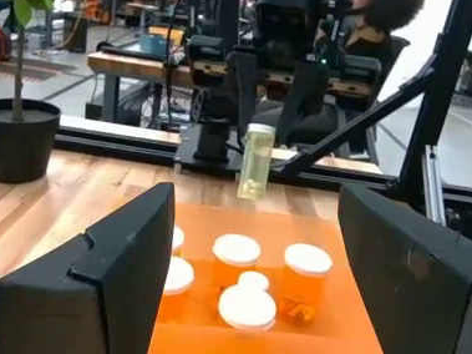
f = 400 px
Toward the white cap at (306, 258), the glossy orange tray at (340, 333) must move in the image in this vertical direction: up.
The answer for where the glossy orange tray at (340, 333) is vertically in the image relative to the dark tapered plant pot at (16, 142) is down.
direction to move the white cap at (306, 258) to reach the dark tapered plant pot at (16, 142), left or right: left
